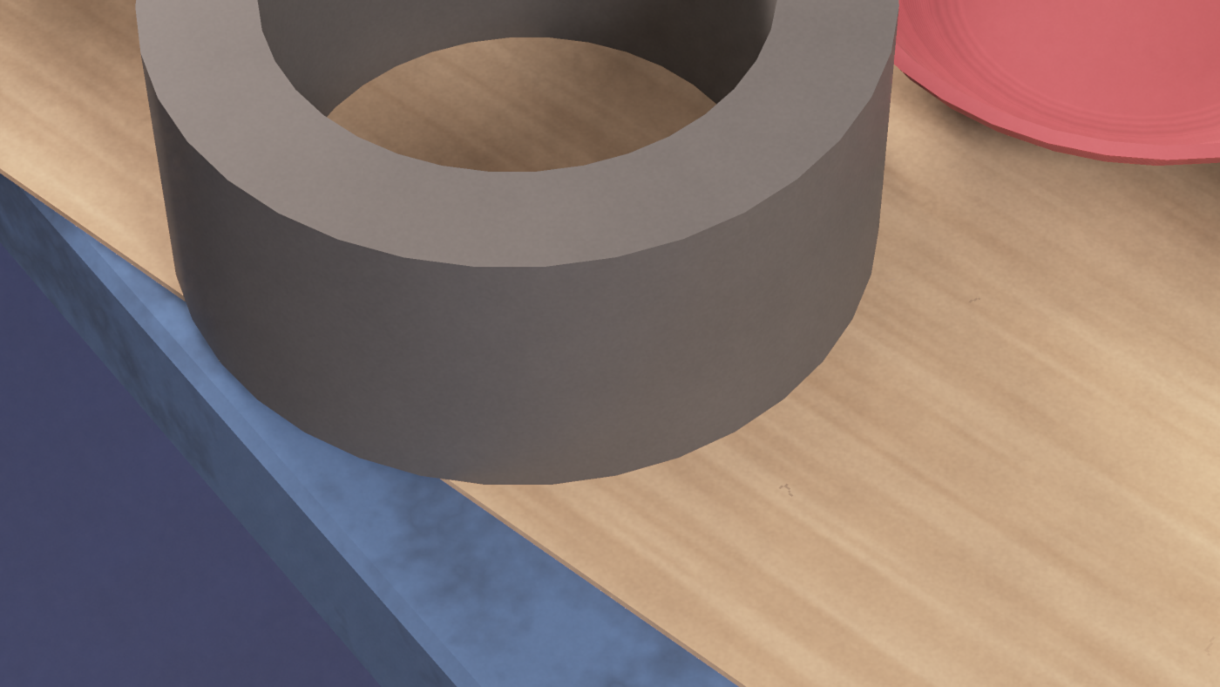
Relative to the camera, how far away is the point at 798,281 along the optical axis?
46.4 cm

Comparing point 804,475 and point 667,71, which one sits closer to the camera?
point 804,475

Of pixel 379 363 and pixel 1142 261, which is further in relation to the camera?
pixel 1142 261

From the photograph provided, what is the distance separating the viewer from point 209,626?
4.981ft

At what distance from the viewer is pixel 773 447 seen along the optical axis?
1.563 feet

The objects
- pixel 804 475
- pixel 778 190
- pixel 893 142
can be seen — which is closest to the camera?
pixel 778 190

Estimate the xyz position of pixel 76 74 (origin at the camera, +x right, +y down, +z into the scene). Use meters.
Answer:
(-0.087, -0.044, 0.527)

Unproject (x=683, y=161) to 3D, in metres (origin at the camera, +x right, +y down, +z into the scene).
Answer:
(0.010, -0.025, 0.448)

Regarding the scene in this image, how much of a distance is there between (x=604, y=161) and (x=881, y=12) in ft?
0.16

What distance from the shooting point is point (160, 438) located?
5.222 feet

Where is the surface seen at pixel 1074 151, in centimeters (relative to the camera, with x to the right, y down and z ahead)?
(7.1, -2.9, 49.1)

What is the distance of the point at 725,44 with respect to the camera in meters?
0.51

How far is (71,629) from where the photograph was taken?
4.977 ft

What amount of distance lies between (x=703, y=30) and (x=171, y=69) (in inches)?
3.73

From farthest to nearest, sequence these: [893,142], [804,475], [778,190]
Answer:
[893,142]
[804,475]
[778,190]

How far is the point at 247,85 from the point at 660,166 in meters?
0.06

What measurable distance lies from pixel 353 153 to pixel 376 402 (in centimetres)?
3.8

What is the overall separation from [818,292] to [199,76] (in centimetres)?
9.5

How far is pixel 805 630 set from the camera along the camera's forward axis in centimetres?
45.5

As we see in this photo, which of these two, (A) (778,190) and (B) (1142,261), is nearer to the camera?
(A) (778,190)

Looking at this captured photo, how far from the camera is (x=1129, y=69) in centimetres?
52.2

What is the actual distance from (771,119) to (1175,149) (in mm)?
72

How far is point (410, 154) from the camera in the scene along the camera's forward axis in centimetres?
51.5
